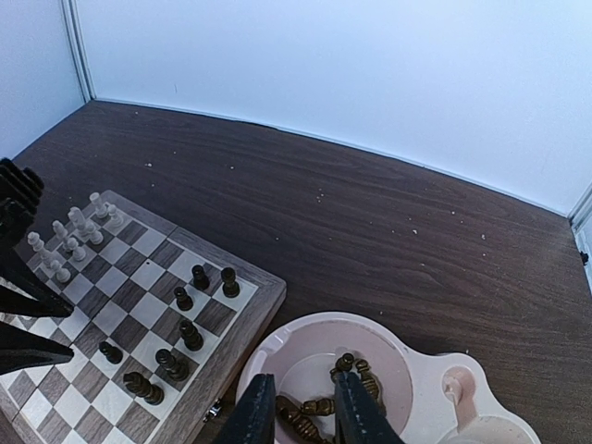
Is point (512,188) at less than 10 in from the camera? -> no
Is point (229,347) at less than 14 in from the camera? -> yes
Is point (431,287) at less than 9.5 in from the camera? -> no
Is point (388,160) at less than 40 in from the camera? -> yes
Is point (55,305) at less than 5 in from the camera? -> no
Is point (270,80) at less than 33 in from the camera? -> yes
